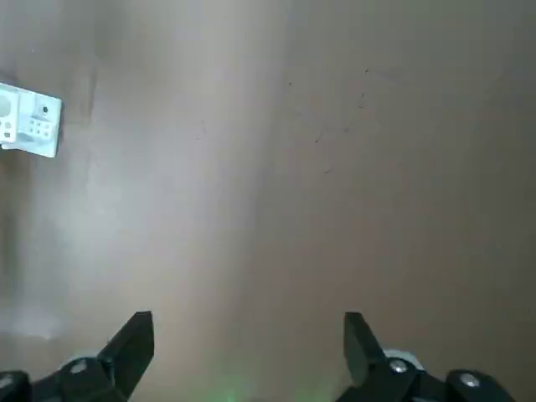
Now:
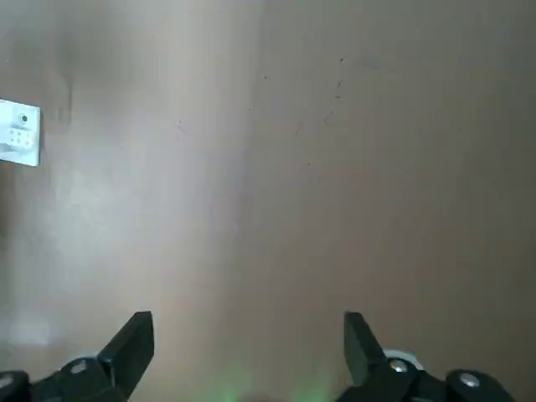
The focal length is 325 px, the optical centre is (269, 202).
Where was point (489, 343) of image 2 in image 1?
[494, 361]
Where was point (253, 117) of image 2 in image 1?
[275, 123]
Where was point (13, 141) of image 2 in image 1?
[32, 132]
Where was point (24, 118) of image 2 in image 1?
[45, 109]
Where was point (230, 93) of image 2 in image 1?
[254, 97]
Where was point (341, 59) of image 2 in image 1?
[366, 71]
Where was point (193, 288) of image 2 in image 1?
[201, 290]
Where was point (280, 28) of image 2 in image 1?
[308, 36]
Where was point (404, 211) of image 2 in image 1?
[418, 225]
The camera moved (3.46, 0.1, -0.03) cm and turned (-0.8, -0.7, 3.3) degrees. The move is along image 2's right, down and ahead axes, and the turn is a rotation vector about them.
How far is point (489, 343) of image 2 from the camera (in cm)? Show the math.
In image 1: (494, 361)
Lens distortion: small
With the camera's turn undone = (494, 361) rotated by (0.8, 0.7, -3.3) degrees = (507, 343)
Disparity in x = 507 - 489 = 18 px
Pixels from centre = 507 - 269 = 238 px
Depth = (focal length · move right - pixels from centre · move ahead) / disparity = (325 · 3.46 - 238 · (-0.03)) / 18 = (1124.5 - (-7.14)) / 18 = 1131.64 / 18 = 62.9 cm
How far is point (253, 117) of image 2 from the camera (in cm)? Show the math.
In image 1: (275, 123)
Lens distortion: small
With the camera's turn undone = (275, 123) rotated by (0.8, 0.7, -3.3) degrees = (274, 118)
Disparity in x = 274 - 253 = 21 px
Pixels from centre = 274 - 269 = 5 px
Depth = (focal length · move right - pixels from centre · move ahead) / disparity = (325 · 3.46 - 5 · (-0.03)) / 21 = (1124.5 - (-0.15)) / 21 = 1124.65 / 21 = 53.6 cm
